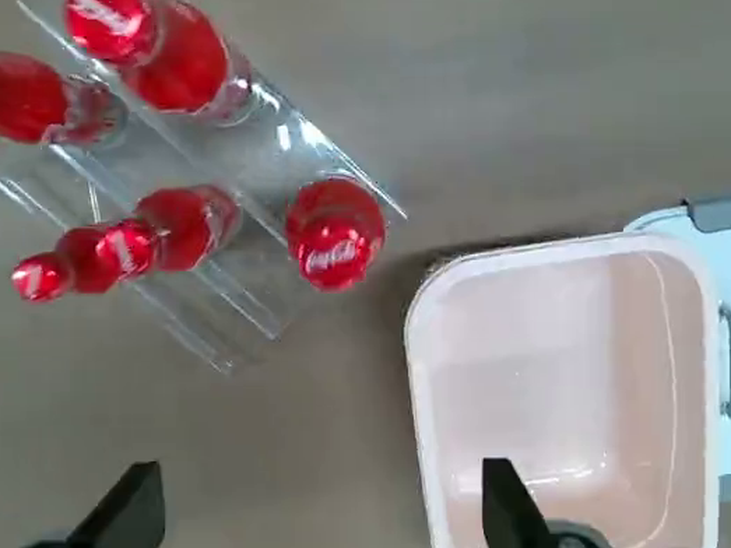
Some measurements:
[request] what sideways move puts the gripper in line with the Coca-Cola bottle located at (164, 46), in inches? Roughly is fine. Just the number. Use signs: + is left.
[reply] 3
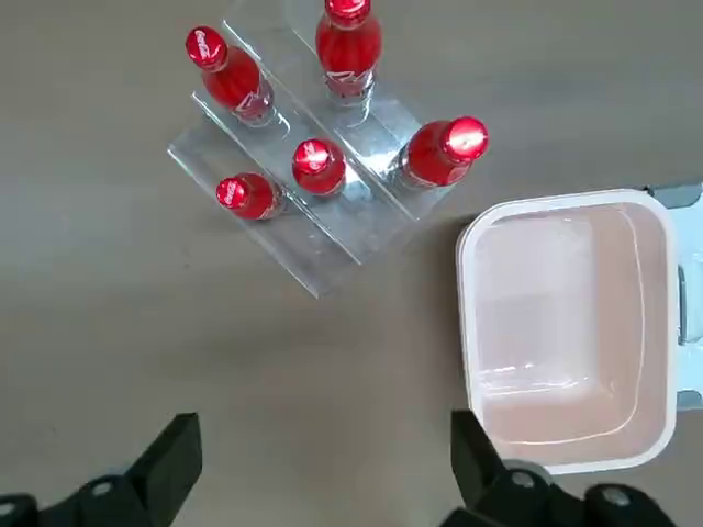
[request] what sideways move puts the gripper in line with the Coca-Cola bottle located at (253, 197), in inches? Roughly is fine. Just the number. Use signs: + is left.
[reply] 3
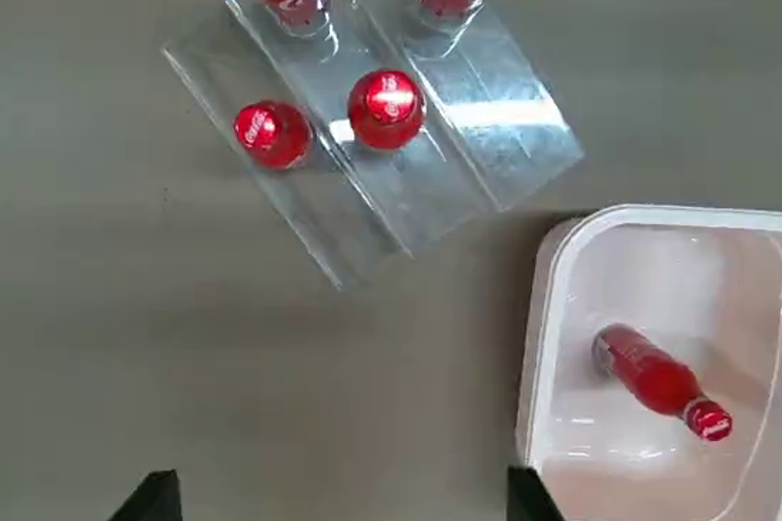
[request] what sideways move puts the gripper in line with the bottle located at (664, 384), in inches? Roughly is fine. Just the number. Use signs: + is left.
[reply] -10
